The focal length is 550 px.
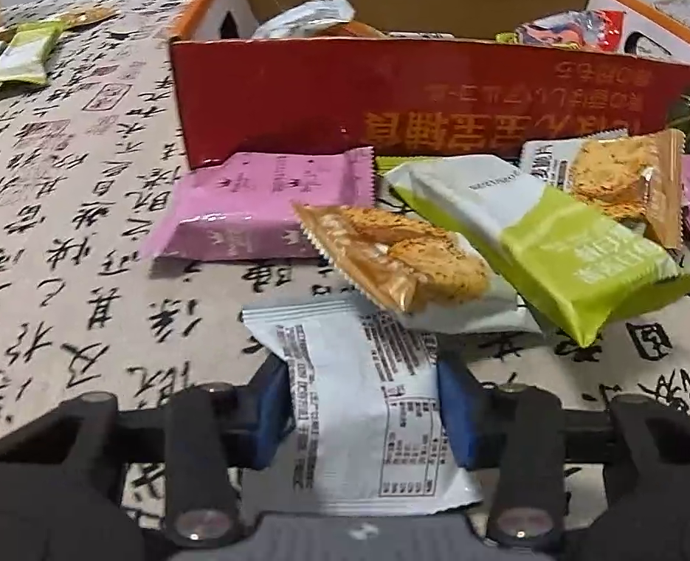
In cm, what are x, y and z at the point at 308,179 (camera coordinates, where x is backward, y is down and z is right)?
(-22.4, -4.2, -1.5)

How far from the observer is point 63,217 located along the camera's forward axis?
0.774ft

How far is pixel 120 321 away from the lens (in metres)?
0.190

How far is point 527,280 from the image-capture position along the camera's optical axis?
159 millimetres

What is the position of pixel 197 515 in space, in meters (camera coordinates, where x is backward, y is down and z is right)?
(-0.065, 0.030, -0.019)

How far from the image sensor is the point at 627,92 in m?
0.244

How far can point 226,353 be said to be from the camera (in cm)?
18.1

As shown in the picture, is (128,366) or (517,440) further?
(128,366)

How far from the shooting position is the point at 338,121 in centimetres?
24.8

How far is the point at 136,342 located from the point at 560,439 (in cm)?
14.7

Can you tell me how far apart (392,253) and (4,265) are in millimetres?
172

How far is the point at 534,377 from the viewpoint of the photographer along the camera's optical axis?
175 millimetres

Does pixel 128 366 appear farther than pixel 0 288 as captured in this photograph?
No

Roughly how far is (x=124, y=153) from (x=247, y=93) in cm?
9.2

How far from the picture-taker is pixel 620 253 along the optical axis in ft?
0.507

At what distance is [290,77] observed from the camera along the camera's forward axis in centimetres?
23.0

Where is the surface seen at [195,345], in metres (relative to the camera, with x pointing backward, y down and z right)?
(-0.183, 0.022, -0.051)

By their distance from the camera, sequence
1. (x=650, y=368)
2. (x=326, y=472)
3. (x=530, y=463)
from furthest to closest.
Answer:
(x=650, y=368) → (x=326, y=472) → (x=530, y=463)

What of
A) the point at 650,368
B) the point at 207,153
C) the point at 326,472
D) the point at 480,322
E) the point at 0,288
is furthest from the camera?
the point at 207,153

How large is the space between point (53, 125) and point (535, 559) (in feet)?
1.154

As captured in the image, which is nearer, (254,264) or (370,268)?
(370,268)

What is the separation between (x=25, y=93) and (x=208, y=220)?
0.275 metres

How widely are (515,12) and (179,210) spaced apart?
0.365 m
